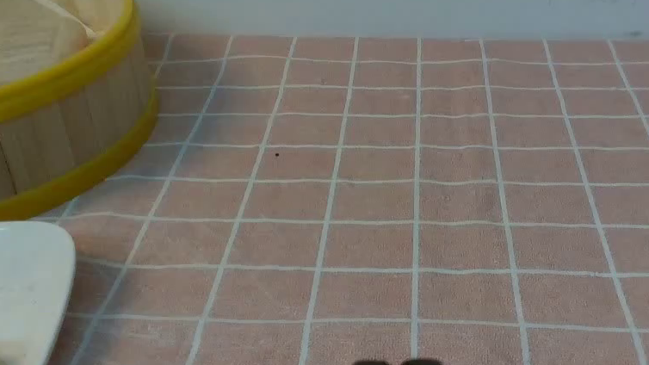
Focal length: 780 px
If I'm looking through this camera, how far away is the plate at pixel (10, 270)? The depth is 37.7 centimetres.
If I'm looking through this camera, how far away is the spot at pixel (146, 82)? About 50.5 centimetres from the camera.
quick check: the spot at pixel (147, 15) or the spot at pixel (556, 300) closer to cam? It looks like the spot at pixel (556, 300) is nearer.
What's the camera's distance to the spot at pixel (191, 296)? The depth is 37.3 centimetres.
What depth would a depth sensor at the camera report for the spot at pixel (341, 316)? About 35.4 centimetres from the camera.
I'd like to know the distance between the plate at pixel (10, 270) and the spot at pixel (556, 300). About 25.6 centimetres, straight-line.
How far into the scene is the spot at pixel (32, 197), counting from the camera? The depth is 43.3 centimetres.
